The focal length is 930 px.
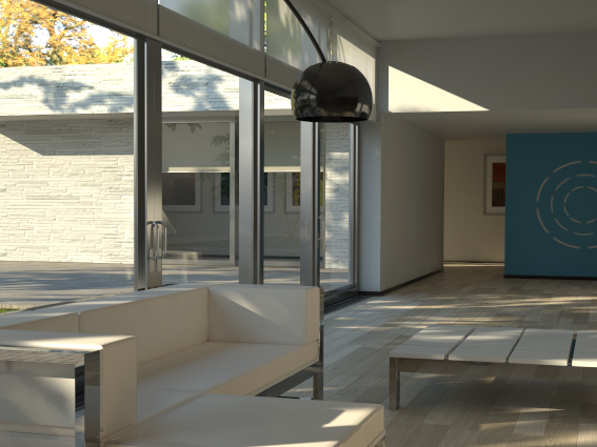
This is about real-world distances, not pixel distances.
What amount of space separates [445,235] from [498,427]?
13885 millimetres

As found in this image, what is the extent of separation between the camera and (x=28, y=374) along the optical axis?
9.33ft

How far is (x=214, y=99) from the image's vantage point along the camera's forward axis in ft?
22.0

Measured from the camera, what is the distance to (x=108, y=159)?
209 inches

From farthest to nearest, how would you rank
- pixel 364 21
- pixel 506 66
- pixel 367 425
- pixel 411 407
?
pixel 506 66, pixel 364 21, pixel 411 407, pixel 367 425

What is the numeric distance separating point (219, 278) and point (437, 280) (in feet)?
24.1

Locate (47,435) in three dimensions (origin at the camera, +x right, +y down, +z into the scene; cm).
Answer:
(-76, 64, 285)

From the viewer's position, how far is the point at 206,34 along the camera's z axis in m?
6.40

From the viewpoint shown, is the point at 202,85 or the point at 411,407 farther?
the point at 202,85

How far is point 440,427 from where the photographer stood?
4.49m

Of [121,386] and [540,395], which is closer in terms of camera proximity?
[121,386]

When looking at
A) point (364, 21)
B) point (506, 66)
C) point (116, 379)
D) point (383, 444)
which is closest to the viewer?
point (116, 379)

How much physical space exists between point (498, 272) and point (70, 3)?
37.9 feet

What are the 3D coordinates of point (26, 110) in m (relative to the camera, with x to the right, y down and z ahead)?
(-1.30, -0.54, 4.56)

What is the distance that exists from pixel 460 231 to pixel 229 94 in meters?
11.8

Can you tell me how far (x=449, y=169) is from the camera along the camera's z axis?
18.2 meters

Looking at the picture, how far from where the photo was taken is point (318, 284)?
9353 mm

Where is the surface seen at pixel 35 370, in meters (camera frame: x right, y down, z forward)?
(-0.79, 0.44, 2.84)

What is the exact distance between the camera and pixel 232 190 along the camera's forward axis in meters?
7.04

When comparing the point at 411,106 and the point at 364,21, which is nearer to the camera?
the point at 364,21

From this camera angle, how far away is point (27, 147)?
15.0 ft

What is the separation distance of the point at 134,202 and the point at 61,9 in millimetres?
1248

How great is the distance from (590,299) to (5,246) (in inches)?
318
